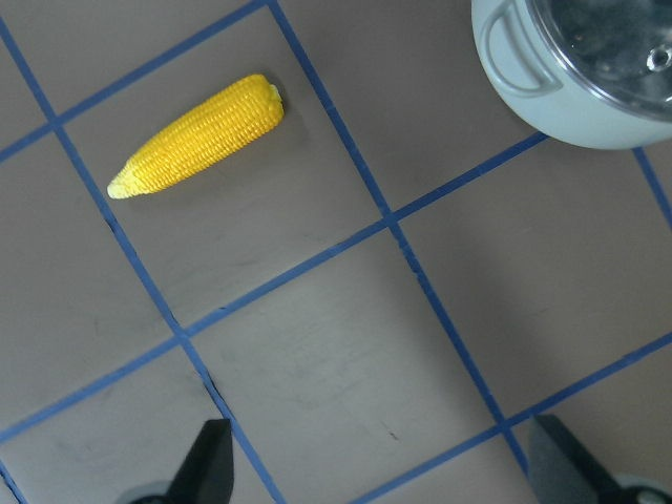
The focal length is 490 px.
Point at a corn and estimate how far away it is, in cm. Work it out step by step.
Pixel: (244, 110)
Edge pixels: (108, 193), (277, 91)
Apparent size = √((277 - 108)² + (193 - 91)²) = 197 px
Actual size ≈ 18.7 cm
Depth = focal length · actual size / apparent size = 490 · 18.7 / 197 = 46.5 cm
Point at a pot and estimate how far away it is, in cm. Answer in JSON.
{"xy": [582, 67], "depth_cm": 33.6}
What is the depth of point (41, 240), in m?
0.477
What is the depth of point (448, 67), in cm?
46.2
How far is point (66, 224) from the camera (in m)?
0.476
